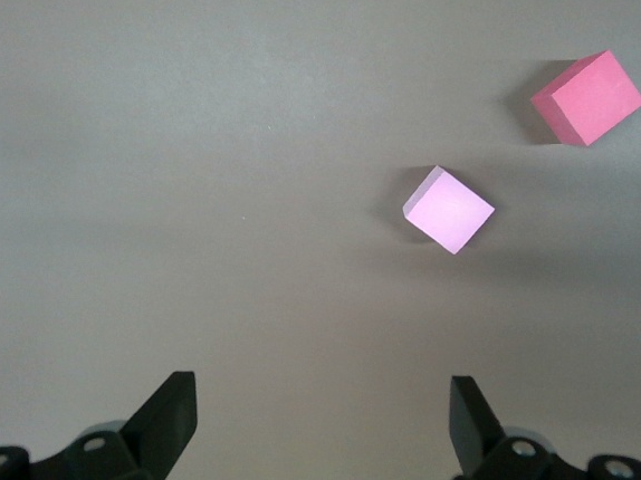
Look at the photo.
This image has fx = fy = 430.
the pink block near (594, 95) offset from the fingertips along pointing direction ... 239 mm.
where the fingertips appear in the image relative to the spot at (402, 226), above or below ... Below.
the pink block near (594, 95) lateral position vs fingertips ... Right by 230 mm.
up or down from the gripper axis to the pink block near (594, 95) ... Up.
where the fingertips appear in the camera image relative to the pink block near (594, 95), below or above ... Below.
